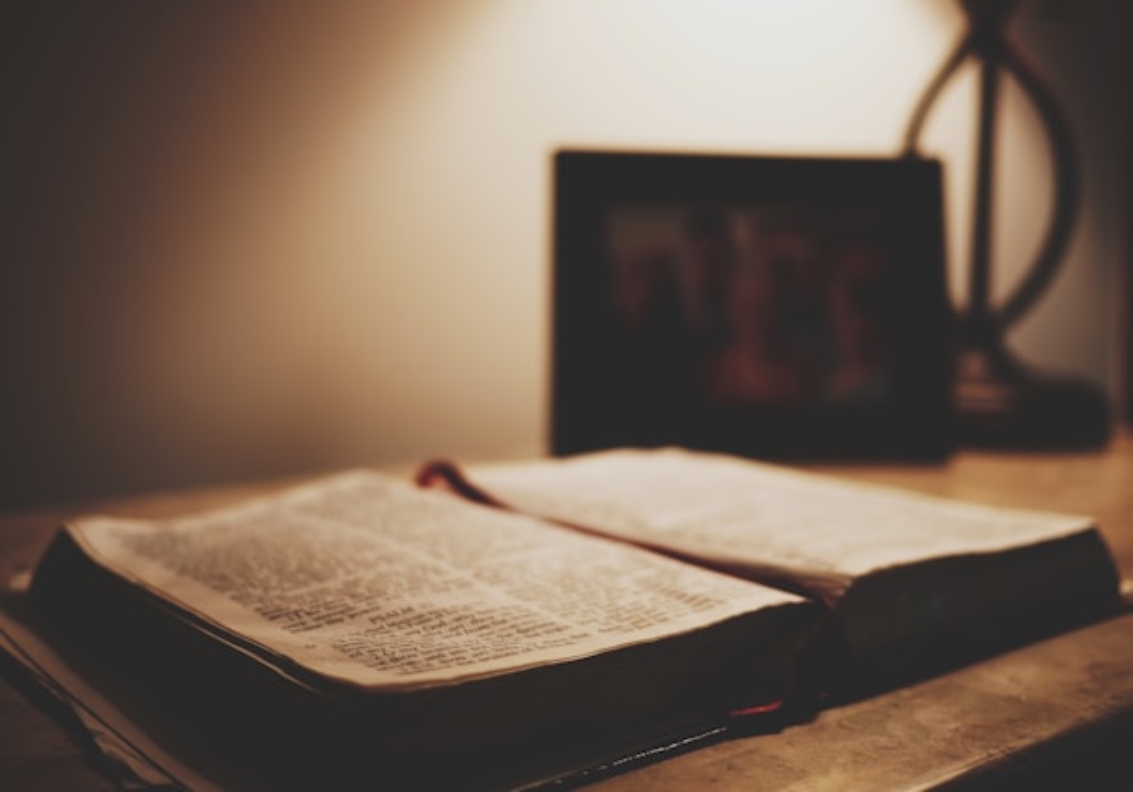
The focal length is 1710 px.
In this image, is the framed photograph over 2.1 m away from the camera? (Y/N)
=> N
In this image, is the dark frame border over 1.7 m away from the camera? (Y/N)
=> N
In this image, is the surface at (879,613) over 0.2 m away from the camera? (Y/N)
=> Y
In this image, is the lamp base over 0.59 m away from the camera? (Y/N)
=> Y
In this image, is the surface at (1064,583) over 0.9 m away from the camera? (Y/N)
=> N
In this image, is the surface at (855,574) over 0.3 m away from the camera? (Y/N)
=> Y
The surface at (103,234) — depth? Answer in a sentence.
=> Looking through the camera, the surface at (103,234) is about 0.801 m away.
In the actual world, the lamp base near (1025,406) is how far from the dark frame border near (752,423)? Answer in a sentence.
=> Between the lamp base near (1025,406) and the dark frame border near (752,423), the distance is 0.159 m.
